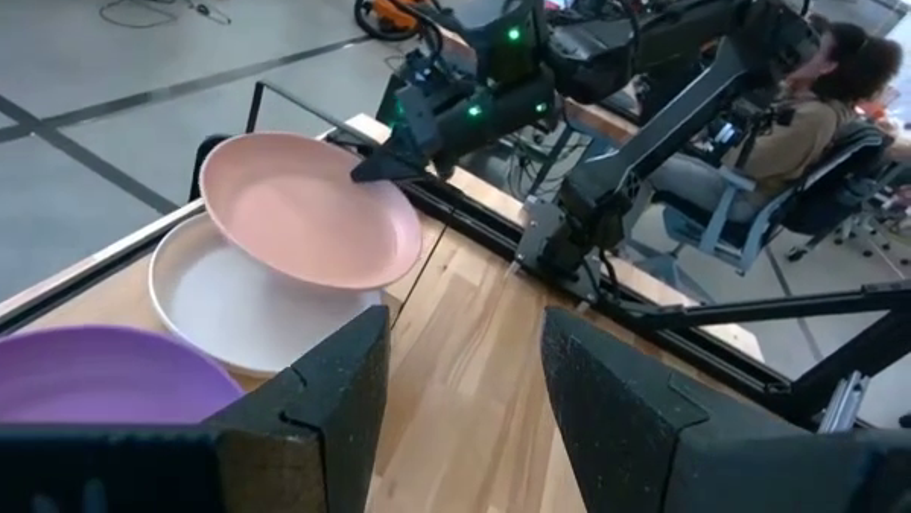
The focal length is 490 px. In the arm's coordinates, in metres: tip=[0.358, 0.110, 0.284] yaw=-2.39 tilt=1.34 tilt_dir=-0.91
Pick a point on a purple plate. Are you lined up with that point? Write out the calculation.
Purple plate: at (81, 375)
Where the gripper would land, going straight down: below the picture
Gap right in the picture ≈ -0.148 m
Gap up in the picture ≈ 0.117 m
Picture right, in the arm's axes = (cos(yaw), sin(yaw)) = (cos(-2.39), sin(-2.39)) = (-0.731, -0.683)
Picture up, in the arm's axes = (-sin(yaw), cos(yaw)) = (0.683, -0.731)
Move = gap right · picture right + gap up · picture up = -0.148 · (-0.731, -0.683) + 0.117 · (0.683, -0.731) = (0.188, 0.016) m
Target = tip + move = (0.358, 0.110) + (0.188, 0.016) = (0.546, 0.126) m
Length of the move = √(0.188² + 0.016²) = 0.189 m
Lined up (within 0.02 m)? 0.189 ≥ 0.02, so no
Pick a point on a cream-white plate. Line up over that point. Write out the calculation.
Cream-white plate: at (253, 315)
Where the gripper would land, going straight down: below the picture
Gap right in the picture ≈ -0.071 m
Gap up in the picture ≈ 0.221 m
Picture right, in the arm's axes = (cos(yaw), sin(yaw)) = (cos(-2.39), sin(-2.39)) = (-0.731, -0.683)
Picture up, in the arm's axes = (-sin(yaw), cos(yaw)) = (0.683, -0.731)
Move = gap right · picture right + gap up · picture up = -0.071 · (-0.731, -0.683) + 0.221 · (0.683, -0.731) = (0.203, -0.113) m
Target = tip + move = (0.358, 0.110) + (0.203, -0.113) = (0.561, -0.003) m
Length of the move = √(0.203² + (-0.113)²) = 0.232 m
Lined up before moving (within 0.02 m)? 0.232 ≥ 0.02, so no
